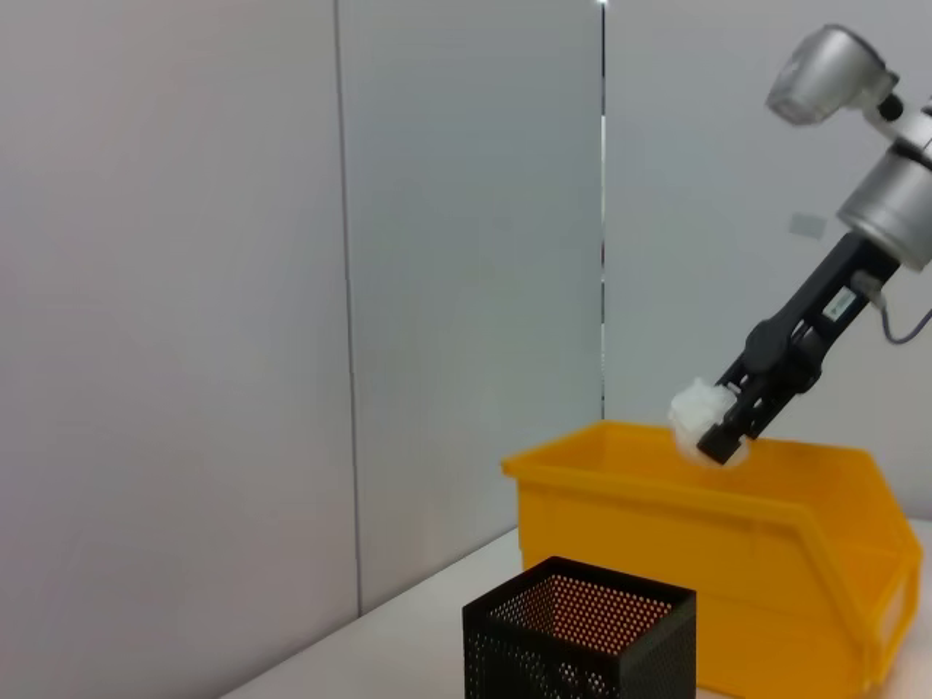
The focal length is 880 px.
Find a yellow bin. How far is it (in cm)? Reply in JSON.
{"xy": [794, 545], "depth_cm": 44.5}
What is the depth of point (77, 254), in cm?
43.2
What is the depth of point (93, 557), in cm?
45.1
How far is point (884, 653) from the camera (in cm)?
45.7
